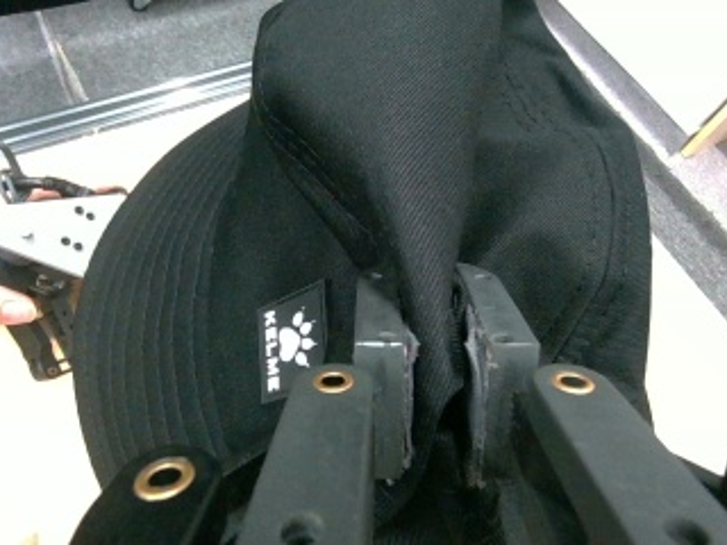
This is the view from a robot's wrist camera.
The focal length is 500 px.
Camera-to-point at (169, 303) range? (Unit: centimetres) 16.5 centimetres
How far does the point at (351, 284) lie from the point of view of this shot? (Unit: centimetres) 12.0 centimetres
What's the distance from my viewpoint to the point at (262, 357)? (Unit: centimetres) 13.6 centimetres
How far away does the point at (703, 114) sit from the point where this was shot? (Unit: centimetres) 126.4 centimetres
